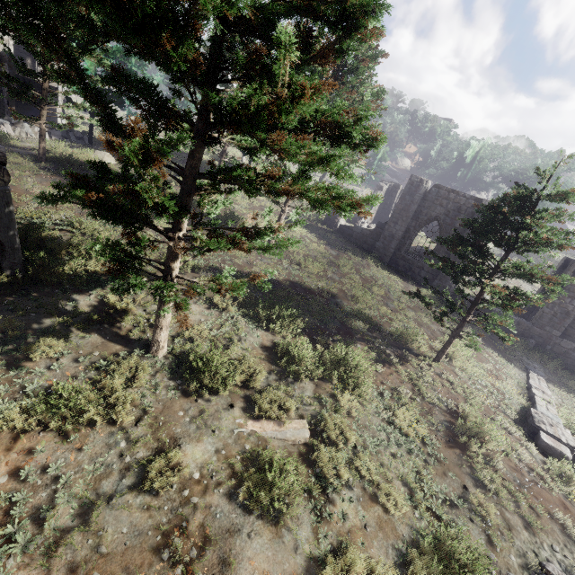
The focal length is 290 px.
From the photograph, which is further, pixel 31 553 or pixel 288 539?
pixel 288 539

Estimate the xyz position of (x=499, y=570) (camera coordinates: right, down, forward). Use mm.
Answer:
(4504, 6008, 6094)

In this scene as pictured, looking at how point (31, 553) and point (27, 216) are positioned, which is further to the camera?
point (27, 216)

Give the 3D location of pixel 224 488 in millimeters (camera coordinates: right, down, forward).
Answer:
(-1167, 3700, 5297)

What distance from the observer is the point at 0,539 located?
398 cm

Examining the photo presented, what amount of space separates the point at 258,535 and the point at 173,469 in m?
1.86

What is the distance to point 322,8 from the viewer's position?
4129mm

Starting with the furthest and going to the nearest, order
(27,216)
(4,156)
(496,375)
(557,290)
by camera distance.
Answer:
(496,375) → (27,216) → (557,290) → (4,156)

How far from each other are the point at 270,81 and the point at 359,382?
8.23m

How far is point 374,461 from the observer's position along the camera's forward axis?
704 centimetres

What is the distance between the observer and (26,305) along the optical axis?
7.23 meters

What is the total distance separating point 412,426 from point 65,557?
26.9 ft

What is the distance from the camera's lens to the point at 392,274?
19438 mm

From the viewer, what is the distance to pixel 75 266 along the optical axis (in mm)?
9109

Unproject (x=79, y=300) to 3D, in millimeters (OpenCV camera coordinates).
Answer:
(-5872, 368, 8117)

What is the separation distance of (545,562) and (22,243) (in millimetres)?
16469

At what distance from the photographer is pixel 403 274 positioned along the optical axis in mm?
20328

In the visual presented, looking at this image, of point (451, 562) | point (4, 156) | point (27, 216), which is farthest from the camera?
point (27, 216)

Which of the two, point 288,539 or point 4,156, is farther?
point 4,156

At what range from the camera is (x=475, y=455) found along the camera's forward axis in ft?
27.0

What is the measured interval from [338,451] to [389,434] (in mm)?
2002

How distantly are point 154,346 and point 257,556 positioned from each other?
484 cm

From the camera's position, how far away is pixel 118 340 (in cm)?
752
